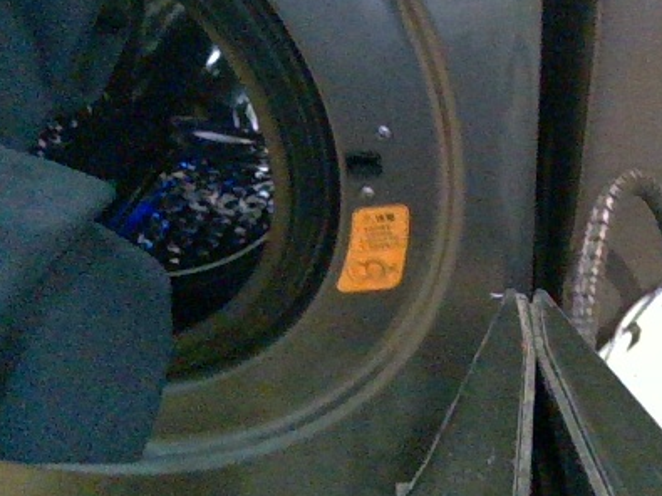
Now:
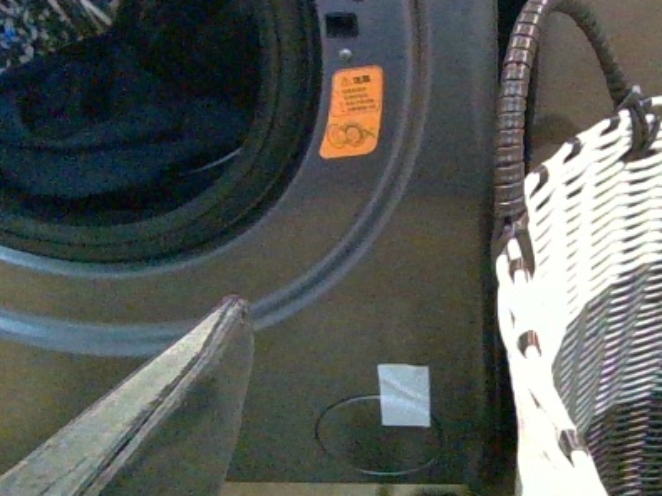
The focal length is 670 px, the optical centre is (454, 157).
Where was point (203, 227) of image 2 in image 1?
[206, 350]
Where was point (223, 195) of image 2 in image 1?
[228, 321]
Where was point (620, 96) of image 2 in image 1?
out of view
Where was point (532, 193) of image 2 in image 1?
hidden
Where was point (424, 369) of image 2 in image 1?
hidden
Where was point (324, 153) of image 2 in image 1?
[342, 287]
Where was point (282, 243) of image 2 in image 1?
[292, 371]
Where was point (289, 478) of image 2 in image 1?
out of view
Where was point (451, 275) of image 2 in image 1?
hidden
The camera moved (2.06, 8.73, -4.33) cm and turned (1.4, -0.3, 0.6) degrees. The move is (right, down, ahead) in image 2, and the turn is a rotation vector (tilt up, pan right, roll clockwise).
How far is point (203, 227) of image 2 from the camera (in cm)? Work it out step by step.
Same point in image 1: (206, 350)
Lens distortion: small
Without the rotation = (206, 350) rotated by (-1.4, 0.3, -0.6) degrees = (210, 370)
Parallax in y = 370 - 227 = 143 px
Pixels from centre = 370 - 157 = 213 px
Depth = (focal length * move down - pixels from centre * move ahead) / parallax = (670 * 8.73 - 213 * (-4.33)) / 143 = (5849.1 - (-922.29)) / 143 = 6771.39 / 143 = 47.4 cm
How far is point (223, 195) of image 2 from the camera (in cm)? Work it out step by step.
Same point in image 1: (228, 321)
Lens distortion: small
Without the rotation = (228, 321) rotated by (-1.4, 0.3, -0.6) degrees = (232, 341)
Parallax in y = 341 - 195 = 146 px
Pixels from centre = 341 - 157 = 184 px
Depth = (focal length * move down - pixels from centre * move ahead) / parallax = (670 * 8.73 - 184 * (-4.33)) / 146 = (5849.1 - (-796.72)) / 146 = 6645.82 / 146 = 45.5 cm
